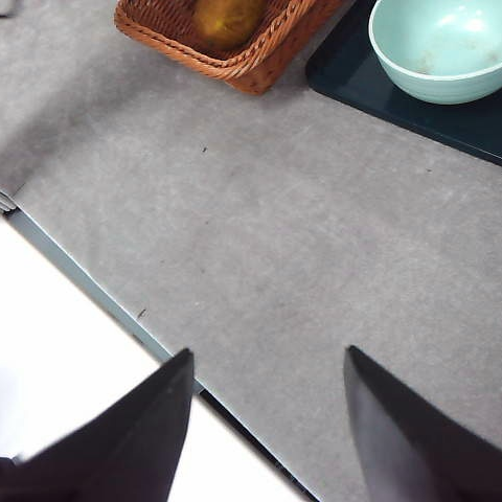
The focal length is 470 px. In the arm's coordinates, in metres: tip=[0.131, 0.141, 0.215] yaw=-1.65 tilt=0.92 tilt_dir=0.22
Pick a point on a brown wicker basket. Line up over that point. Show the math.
Brown wicker basket: pixel (301, 18)
Where the gripper would land: (383, 443)
Gap right in the image ≈ -0.024 m
Gap up in the image ≈ 0.326 m
Image right, in the arm's axes = (cos(yaw), sin(yaw)) = (cos(-1.65), sin(-1.65)) = (-0.079, -0.997)
Image up, in the arm's axes = (-sin(yaw), cos(yaw)) = (0.997, -0.079)
Move = gap right × image right + gap up × image up = -0.024 × (-0.079, -0.997) + 0.326 × (0.997, -0.079) = (0.327, -0.002) m
Target = tip + move = (0.131, 0.141) + (0.327, -0.002) = (0.458, 0.139) m
Length of the move = √(0.327² + (-0.002)²) = 0.327 m
Lined up to begin with (within 0.02 m)? 0.327 ≥ 0.02, so no
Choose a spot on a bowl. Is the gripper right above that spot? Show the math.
Bowl: pixel (448, 51)
Where the gripper would land: (383, 443)
Gap right in the image ≈ 0.084 m
Gap up in the image ≈ 0.291 m
Image right, in the arm's axes = (cos(yaw), sin(yaw)) = (cos(-1.65), sin(-1.65)) = (-0.079, -0.997)
Image up, in the arm's axes = (-sin(yaw), cos(yaw)) = (0.997, -0.079)
Move = gap right × image right + gap up × image up = 0.084 × (-0.079, -0.997) + 0.291 × (0.997, -0.079) = (0.283, -0.107) m
Target = tip + move = (0.131, 0.141) + (0.283, -0.107) = (0.414, 0.034) m
Length of the move = √(0.283² + (-0.107)²) = 0.303 m
Lined up (within 0.02 m)? 0.303 ≥ 0.02, so no
